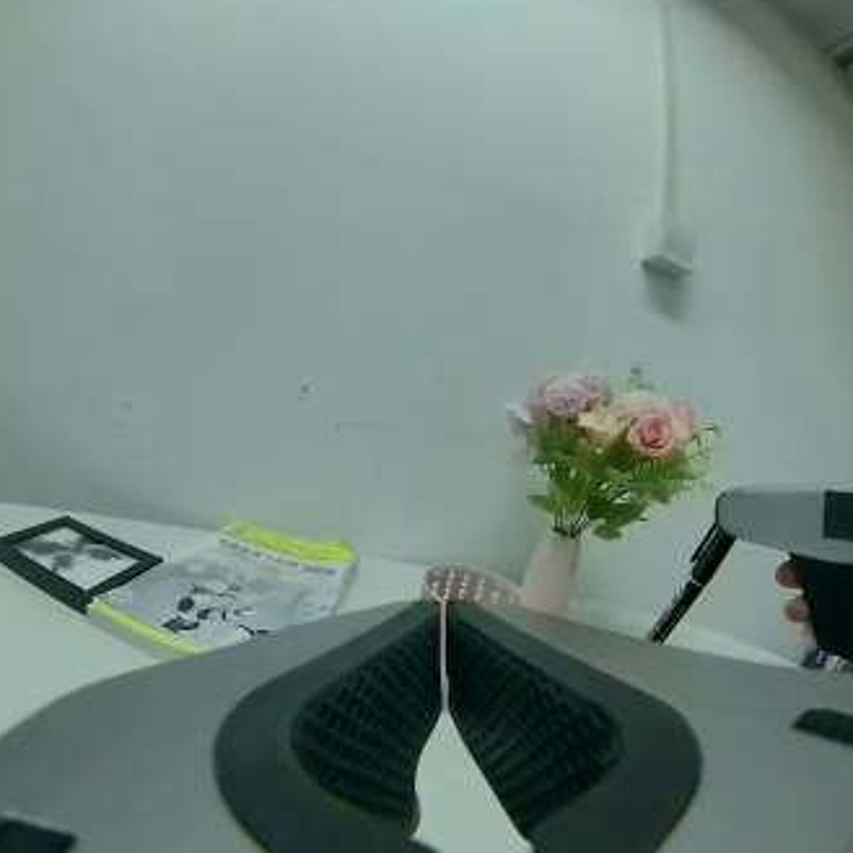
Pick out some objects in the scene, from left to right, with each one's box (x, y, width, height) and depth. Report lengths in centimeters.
magazine: [88, 524, 270, 129]; 38.1 cm
white perforated round object: [423, 565, 96, 39]; 35.1 cm
pink flower bouquet: [508, 368, 210, 171]; 37.2 cm
pink vase: [521, 532, 60, 85]; 42.5 cm
white wall socket: [640, 213, 57, 64]; 57.9 cm

